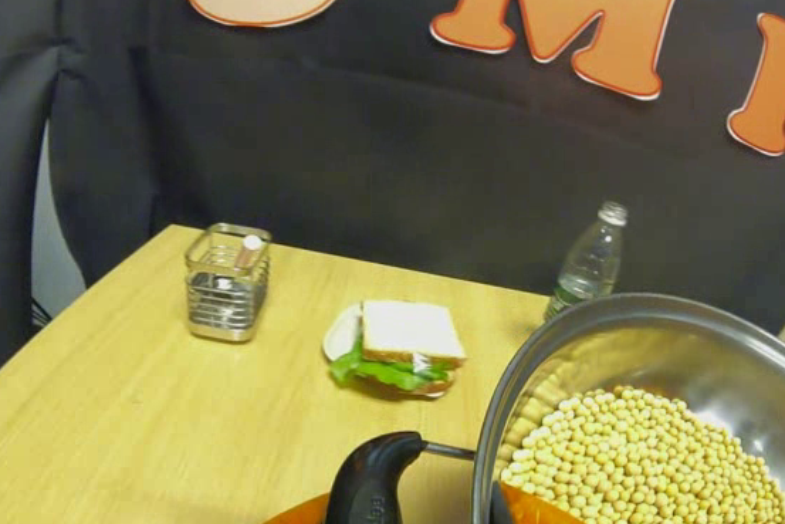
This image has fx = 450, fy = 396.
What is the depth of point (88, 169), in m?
0.635
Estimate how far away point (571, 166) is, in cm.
64.5
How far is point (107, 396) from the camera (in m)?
0.327
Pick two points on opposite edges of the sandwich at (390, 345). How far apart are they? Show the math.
Actual size ≈ 15.0 cm
Edge pixels: (327, 338), (464, 355)
Size in pixels = √((464 − 327)² + (355 − 338)²) = 138 px
